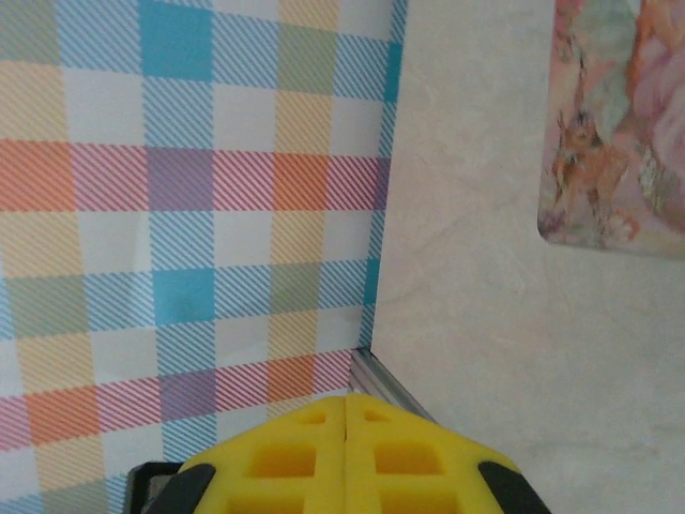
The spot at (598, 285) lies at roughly thirty-four centimetres from the camera.
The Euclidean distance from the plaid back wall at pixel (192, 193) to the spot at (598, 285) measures fifty centimetres.
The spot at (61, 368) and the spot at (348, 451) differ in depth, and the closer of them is the spot at (348, 451).
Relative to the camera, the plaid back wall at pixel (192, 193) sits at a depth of fifty-nine centimetres.
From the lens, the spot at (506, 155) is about forty-two centimetres away.
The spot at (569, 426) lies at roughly thirty-seven centimetres from the camera.
